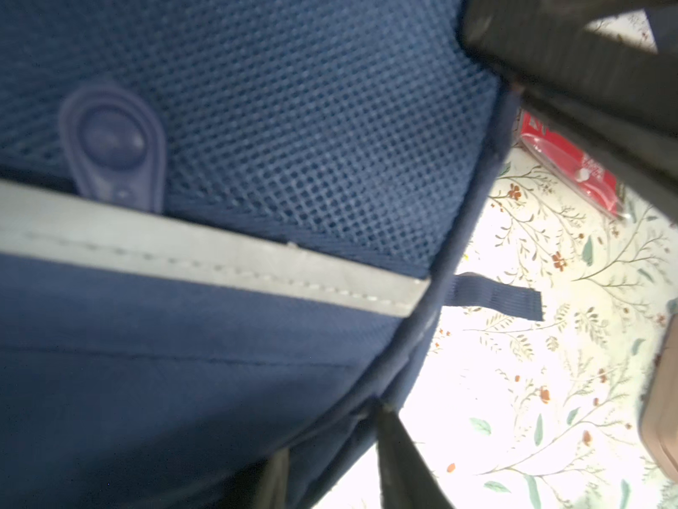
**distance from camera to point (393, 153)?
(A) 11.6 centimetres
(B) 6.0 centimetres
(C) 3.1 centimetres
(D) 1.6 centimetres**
B

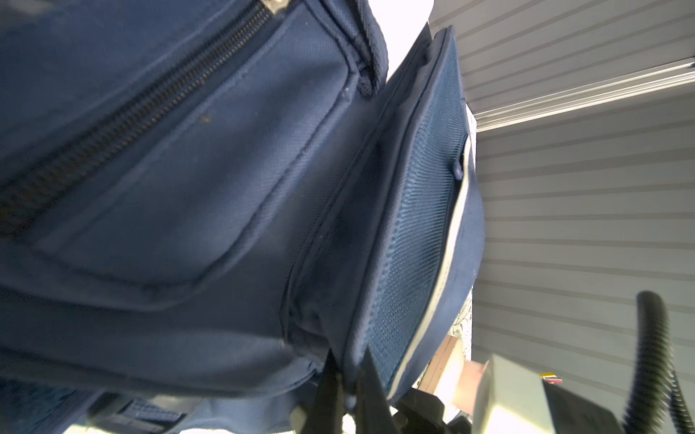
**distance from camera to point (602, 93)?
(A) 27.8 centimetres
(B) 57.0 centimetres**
B

